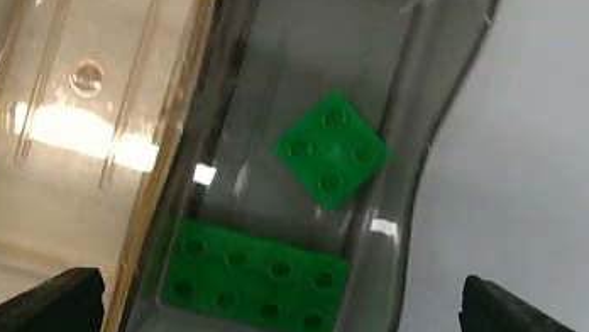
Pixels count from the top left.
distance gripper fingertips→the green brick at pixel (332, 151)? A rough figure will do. About 10 cm
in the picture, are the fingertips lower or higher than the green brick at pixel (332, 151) Lower
